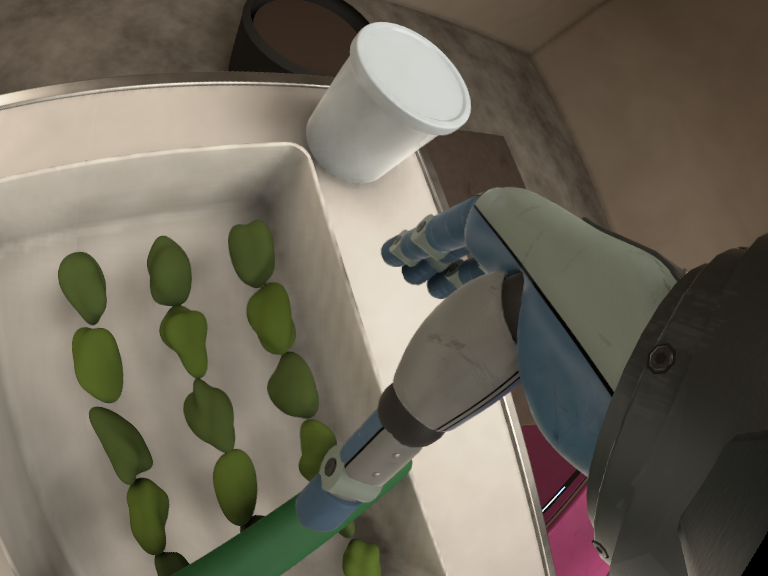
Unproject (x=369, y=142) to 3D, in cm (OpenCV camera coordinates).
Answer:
(-0.9, -9.5, 24.4)

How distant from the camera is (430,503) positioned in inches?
10.33

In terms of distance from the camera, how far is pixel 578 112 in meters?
2.390

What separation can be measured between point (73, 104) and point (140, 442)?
224mm

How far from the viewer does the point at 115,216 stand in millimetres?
183

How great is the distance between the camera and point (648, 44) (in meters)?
1.818

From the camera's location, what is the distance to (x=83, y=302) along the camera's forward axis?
0.128 meters

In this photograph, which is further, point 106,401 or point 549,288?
point 106,401

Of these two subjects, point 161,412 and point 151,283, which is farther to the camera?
point 161,412

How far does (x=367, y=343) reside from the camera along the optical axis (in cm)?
18.6

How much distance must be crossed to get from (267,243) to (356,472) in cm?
11.9

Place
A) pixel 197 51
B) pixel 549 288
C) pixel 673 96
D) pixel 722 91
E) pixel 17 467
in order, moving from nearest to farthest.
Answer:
pixel 549 288, pixel 17 467, pixel 197 51, pixel 722 91, pixel 673 96

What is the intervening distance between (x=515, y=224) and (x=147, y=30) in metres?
1.471

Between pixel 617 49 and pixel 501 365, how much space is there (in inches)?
117.38

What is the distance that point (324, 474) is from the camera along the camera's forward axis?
10.3cm

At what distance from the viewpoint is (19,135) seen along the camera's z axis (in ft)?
0.528

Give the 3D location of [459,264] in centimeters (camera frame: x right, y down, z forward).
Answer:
(3.5, -1.1, 17.9)

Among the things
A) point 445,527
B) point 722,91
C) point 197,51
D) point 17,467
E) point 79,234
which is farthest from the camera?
point 722,91

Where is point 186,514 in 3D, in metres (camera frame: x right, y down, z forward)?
(-0.108, 0.124, 0.171)

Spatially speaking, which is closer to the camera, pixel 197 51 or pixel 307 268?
pixel 307 268

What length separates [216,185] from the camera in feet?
0.661

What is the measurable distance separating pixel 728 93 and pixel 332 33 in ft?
7.596

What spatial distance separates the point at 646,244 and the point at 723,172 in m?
0.743
